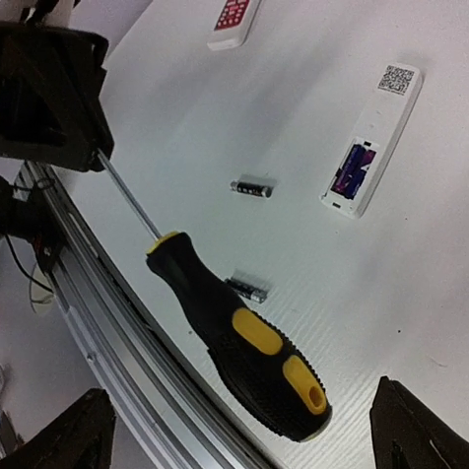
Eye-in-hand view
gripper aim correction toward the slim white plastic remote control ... 4.2 inches to the right, then 1.8 inches up.
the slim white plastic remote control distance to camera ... 10.1 inches.
